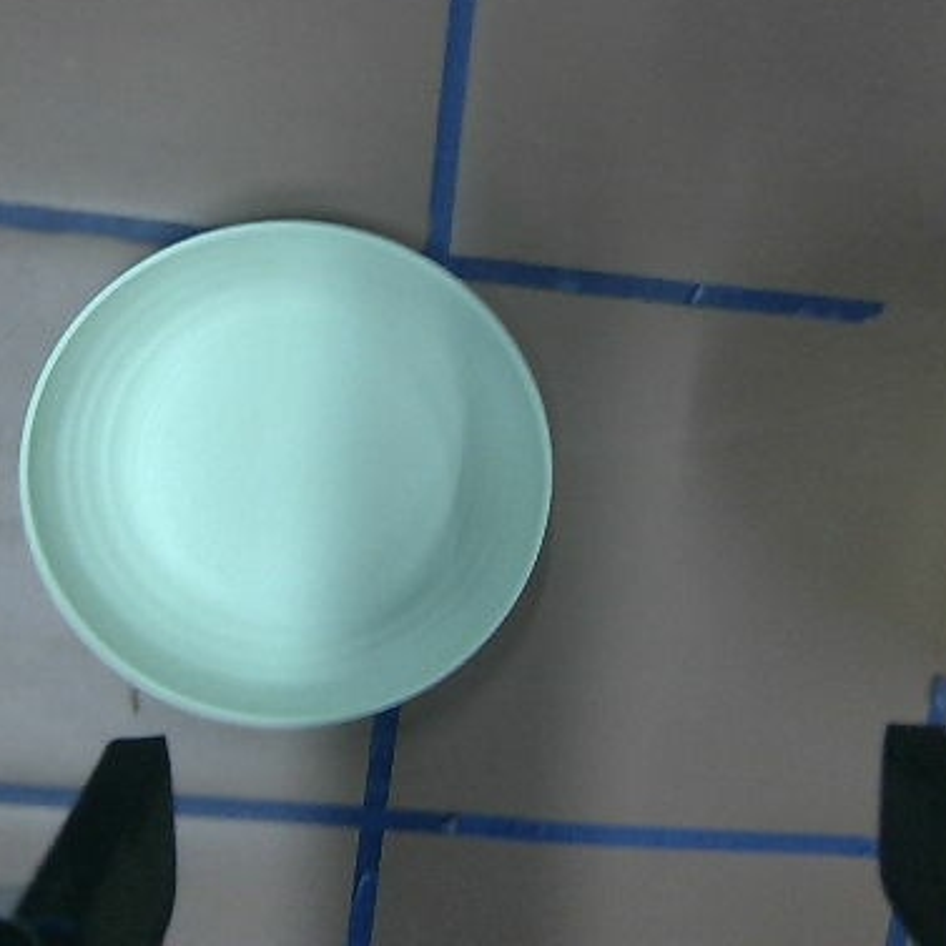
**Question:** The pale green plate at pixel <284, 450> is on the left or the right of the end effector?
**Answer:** left

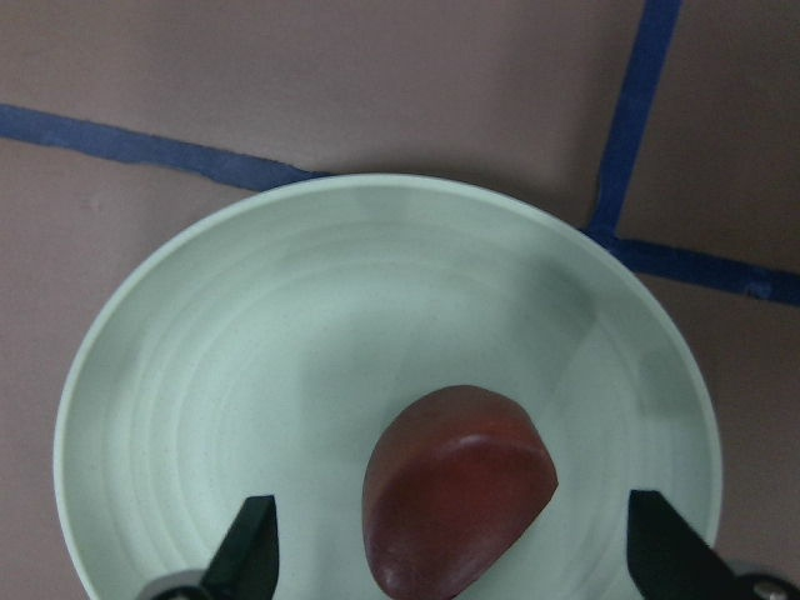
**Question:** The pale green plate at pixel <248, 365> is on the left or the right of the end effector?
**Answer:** left

